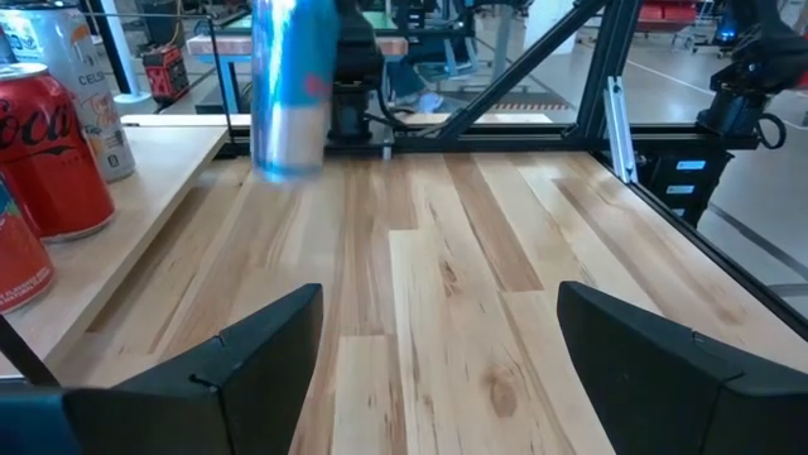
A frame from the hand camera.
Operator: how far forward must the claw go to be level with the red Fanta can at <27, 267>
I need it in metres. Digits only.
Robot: 0.14
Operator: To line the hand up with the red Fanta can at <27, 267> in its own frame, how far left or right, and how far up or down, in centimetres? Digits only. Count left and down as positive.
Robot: 25, 5
